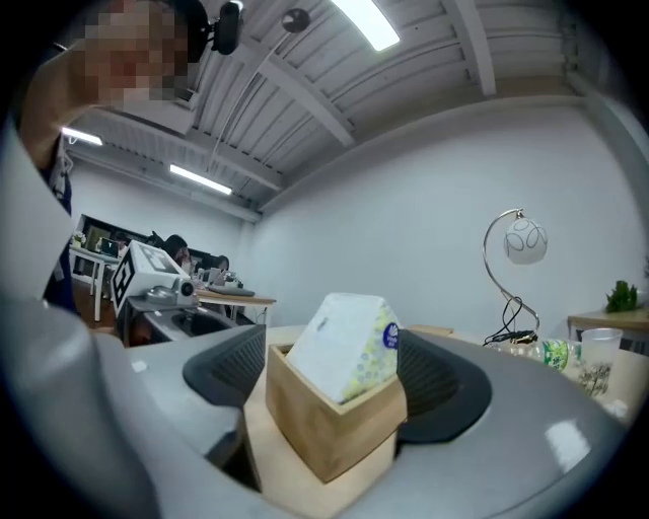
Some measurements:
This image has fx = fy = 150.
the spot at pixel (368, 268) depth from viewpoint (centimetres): 140.7
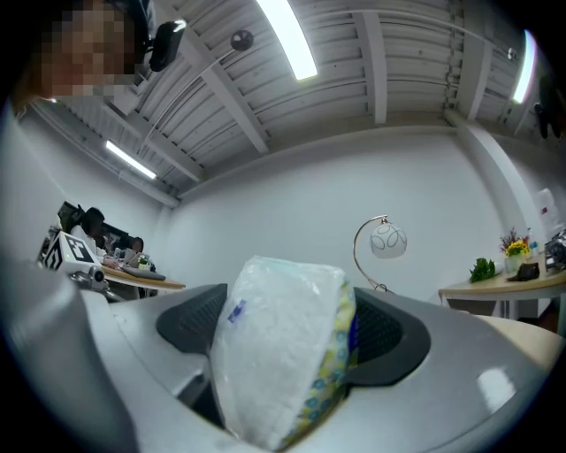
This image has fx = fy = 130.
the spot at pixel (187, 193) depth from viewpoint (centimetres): 273.5
